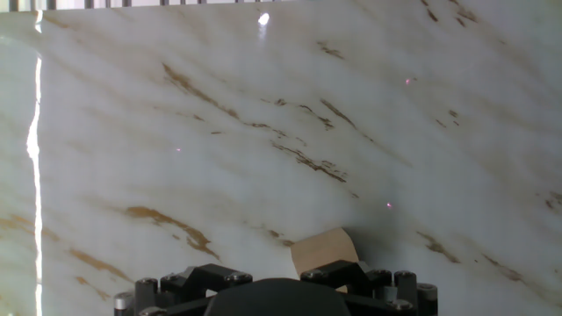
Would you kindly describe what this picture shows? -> A robot gripper is seen over a glossy, marble-patterned surface, with a plain tan object partly visible beside its fingers.
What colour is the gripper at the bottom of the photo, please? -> The gripper is black.
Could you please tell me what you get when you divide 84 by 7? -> It is 12.
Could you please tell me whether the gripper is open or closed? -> It looks open.
Tell me the distance from the viewpoint to the block at column 324, row 252. No need to be exact. -> Approx. 348 millimetres
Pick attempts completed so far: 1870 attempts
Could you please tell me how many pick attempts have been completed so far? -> So far, 1870 attempts have been completed.
